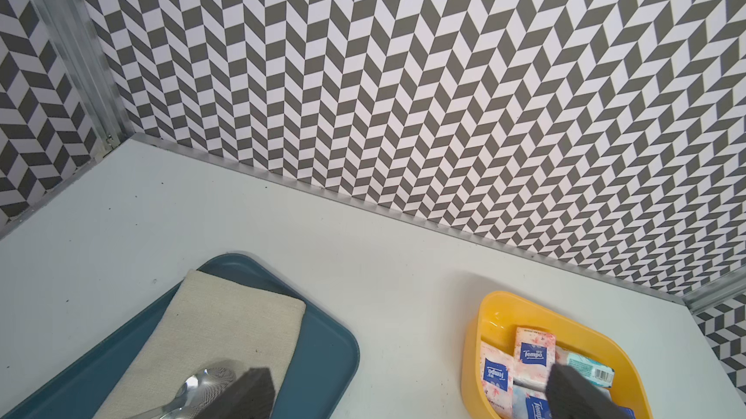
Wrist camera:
Comparing the beige cloth at <225, 321> and the yellow storage box at <505, 312>, the object at the greater distance from the gripper's fingertips is the yellow storage box.
Pushing the yellow storage box at <505, 312> to the blue tray at <55, 413> moves it, in depth from the camera, closer
Compared with the jaws, the blue tray at <55, 413> is further to the left in the image.
The vertical direction in the picture that takes the blue tray at <55, 413> to the beige cloth at <225, 321> is up.
